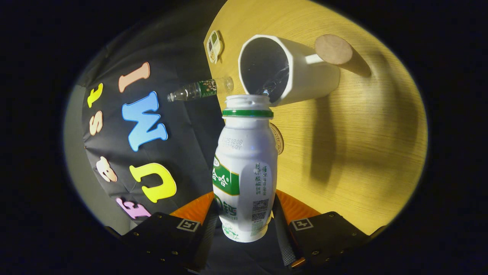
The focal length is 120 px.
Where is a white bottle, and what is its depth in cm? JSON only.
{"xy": [246, 153], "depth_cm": 8.1}
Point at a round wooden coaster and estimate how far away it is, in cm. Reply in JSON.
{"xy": [280, 144], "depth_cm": 27.2}
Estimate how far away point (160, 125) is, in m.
0.59
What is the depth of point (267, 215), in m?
0.10
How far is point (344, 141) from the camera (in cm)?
14.4
